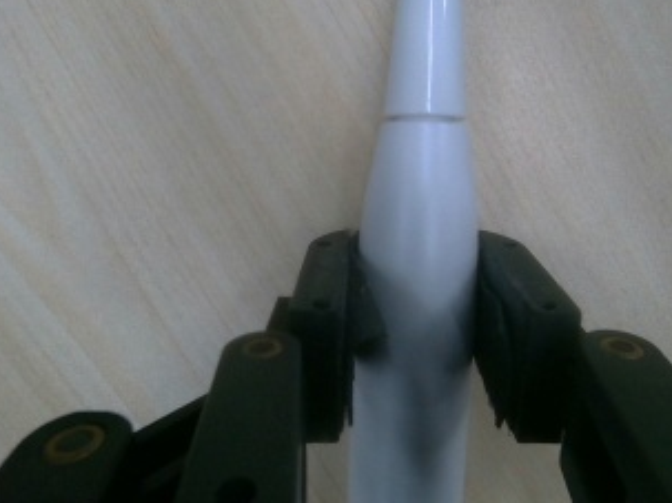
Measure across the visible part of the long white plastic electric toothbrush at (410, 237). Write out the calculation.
Actual span ≈ 2.1 cm
Edges: (360, 235), (477, 240)
Apparent span = sqrt((477 - 360)^2 + (240 - 235)^2) = 117 px
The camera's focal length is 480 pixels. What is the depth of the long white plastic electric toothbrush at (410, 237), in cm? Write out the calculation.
Distance from the camera = focal length * actual span / apparent span = 480 * 2.1 / 117 = 8.6 cm
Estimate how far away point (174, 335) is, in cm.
12.0
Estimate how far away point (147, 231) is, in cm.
11.5
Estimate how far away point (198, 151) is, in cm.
11.2
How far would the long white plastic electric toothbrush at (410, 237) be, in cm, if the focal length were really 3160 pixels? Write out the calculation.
Distance from the camera = focal length * actual span / apparent span = 3160 * 2.1 / 117 = 56.7 cm
